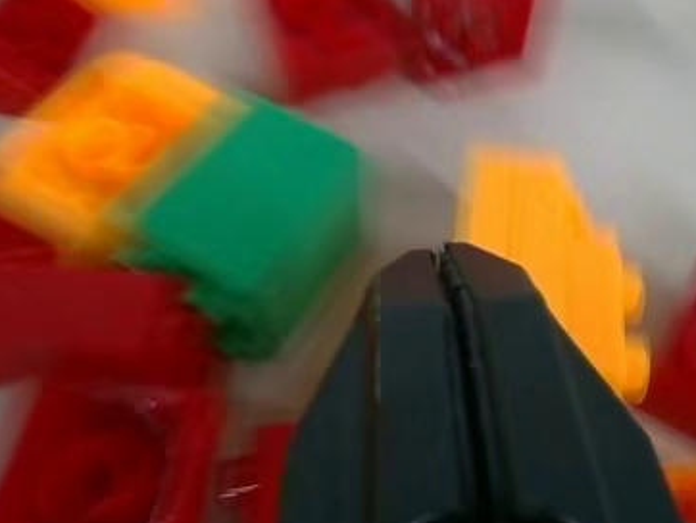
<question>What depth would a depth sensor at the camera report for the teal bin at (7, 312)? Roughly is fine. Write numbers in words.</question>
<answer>can't see any teal bin</answer>
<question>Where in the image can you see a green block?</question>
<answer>(256, 225)</answer>
